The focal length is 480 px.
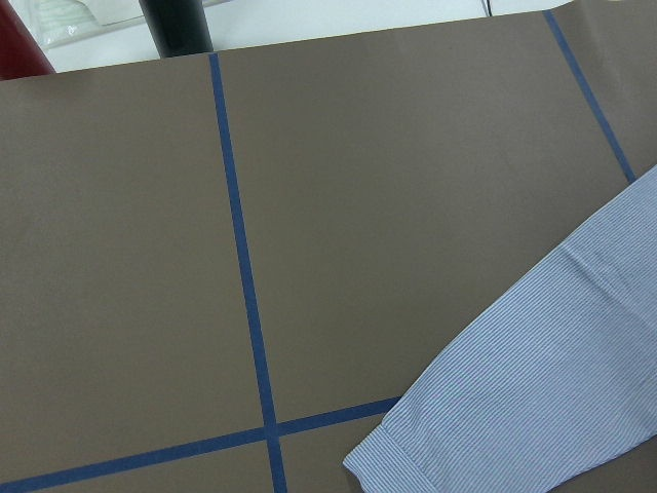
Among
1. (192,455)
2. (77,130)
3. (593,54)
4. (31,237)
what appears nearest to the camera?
(192,455)

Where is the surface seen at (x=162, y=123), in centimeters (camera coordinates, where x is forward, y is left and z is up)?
(48.5, 16.9, 12.8)

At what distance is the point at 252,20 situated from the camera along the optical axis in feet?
2.150

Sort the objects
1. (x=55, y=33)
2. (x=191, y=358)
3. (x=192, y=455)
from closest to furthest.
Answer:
1. (x=192, y=455)
2. (x=191, y=358)
3. (x=55, y=33)

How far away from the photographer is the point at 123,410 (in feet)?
1.256

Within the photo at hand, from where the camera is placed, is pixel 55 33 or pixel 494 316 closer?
pixel 494 316

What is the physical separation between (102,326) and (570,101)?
0.524 m

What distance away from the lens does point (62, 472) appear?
0.364 metres

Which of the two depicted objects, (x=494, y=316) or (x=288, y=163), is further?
(x=288, y=163)

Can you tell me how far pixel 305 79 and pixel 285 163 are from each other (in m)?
0.107

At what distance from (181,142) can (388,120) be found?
21.3 centimetres

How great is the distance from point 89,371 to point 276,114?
0.978 feet

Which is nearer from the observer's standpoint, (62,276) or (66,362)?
(66,362)

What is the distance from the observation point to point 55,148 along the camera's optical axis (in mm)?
469

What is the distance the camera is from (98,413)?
38.1cm

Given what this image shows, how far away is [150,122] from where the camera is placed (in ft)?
1.592

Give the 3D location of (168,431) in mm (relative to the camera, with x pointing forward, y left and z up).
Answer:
(378, 127, -145)

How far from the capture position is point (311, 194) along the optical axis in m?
0.463

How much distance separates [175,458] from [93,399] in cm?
8.3

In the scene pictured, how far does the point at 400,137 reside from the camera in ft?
1.618

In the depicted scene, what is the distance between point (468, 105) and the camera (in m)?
0.512

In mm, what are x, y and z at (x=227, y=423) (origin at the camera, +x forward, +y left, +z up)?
(383, 81, -140)

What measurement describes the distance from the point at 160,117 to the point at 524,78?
39.5cm
